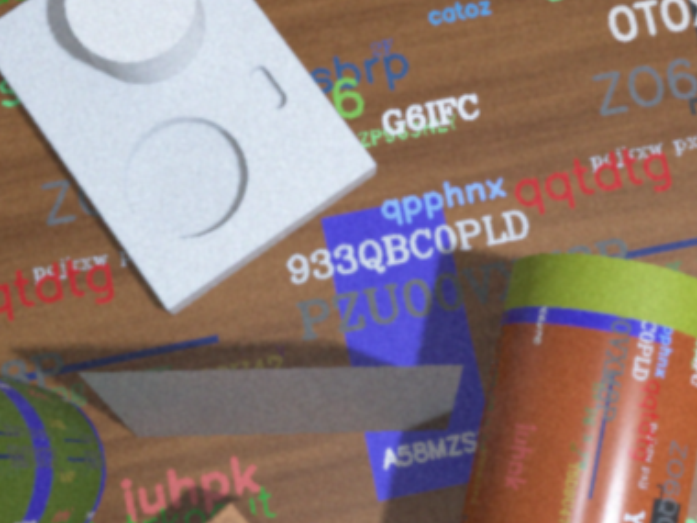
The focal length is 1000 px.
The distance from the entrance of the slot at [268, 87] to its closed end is 0.4 cm.
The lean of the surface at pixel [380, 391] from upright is 12°.
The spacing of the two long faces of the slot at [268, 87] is 0.6 cm.
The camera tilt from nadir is 12°.
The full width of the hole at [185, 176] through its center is 4.0 cm.
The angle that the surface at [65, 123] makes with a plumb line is 90°.
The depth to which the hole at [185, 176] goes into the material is 0.6 cm.
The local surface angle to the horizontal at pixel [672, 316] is 21°.
